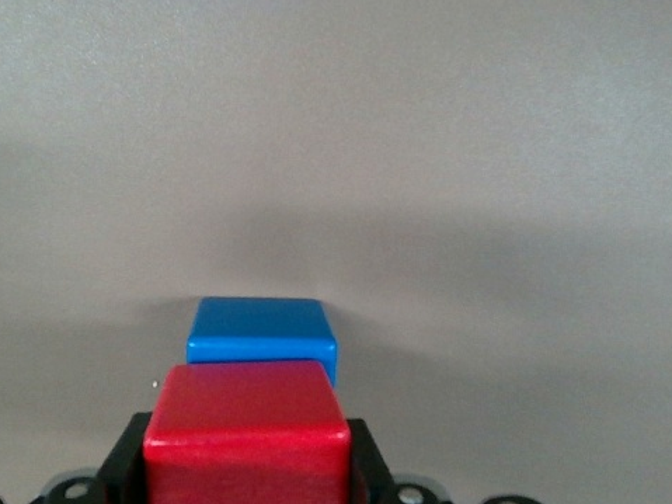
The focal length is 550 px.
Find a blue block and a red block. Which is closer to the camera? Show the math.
Blue block: at (236, 329), depth ≈ 18.5 cm
Red block: at (249, 438), depth ≈ 13.3 cm
Comparison: 13.3 < 18.5
Closer to the camera: red block
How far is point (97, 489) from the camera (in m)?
0.116
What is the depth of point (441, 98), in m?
0.209
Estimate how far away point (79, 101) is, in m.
0.202
